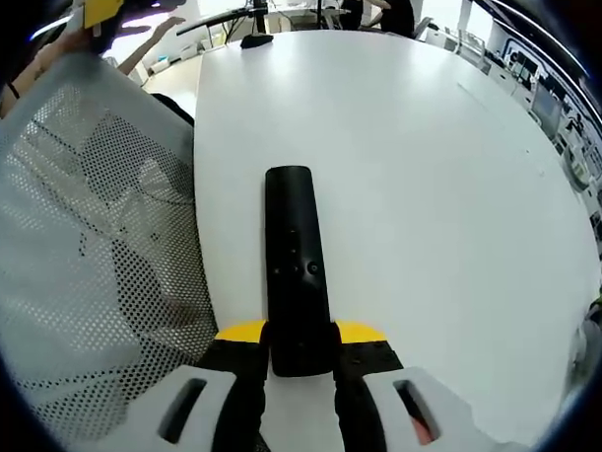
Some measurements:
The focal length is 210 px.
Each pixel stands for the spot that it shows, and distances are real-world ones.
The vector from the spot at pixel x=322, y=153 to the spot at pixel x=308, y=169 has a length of 3.4cm.
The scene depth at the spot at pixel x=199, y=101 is 25.5cm.
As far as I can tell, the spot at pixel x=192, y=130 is 22.3cm from the camera.
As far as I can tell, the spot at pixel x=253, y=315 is 12.9cm from the camera.
